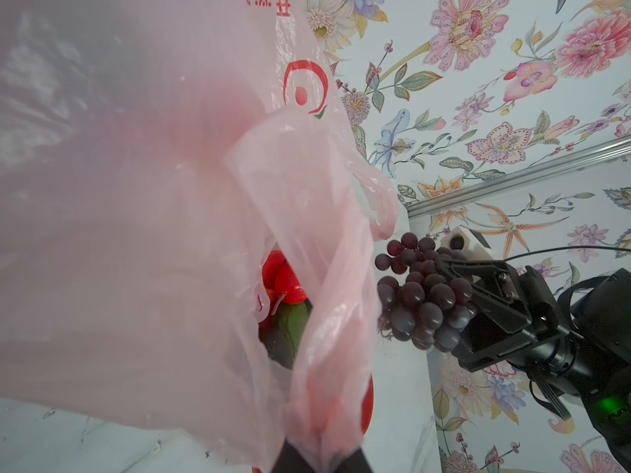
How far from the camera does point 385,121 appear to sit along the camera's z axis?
67.0 cm

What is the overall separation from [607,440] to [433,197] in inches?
30.16

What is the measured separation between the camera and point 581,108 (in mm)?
601

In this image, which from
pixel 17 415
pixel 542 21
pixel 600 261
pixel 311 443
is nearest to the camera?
pixel 311 443

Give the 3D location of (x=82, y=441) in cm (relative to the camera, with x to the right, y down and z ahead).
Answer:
(-15.1, 12.4, 17.8)

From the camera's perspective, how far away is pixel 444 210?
910mm

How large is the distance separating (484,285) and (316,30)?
497mm

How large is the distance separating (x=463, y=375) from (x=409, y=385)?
242mm

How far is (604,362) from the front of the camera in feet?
0.80

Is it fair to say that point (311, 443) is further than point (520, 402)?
No

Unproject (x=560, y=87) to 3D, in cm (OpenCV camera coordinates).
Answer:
(54.0, -30.6, 56.5)

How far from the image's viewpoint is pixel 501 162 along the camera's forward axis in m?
0.76

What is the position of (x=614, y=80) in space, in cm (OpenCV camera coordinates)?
(63.2, -30.9, 54.0)

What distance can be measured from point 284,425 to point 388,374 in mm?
522

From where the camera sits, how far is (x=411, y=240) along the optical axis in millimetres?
260

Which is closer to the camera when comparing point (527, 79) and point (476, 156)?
point (527, 79)

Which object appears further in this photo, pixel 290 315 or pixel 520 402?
pixel 520 402

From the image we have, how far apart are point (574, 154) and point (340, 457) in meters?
0.99

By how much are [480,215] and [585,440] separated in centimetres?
54.5

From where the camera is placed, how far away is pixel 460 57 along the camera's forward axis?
1.729 feet

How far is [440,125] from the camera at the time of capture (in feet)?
2.20

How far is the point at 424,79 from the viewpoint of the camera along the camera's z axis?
570 mm

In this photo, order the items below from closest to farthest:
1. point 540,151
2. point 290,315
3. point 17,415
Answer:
1. point 17,415
2. point 290,315
3. point 540,151
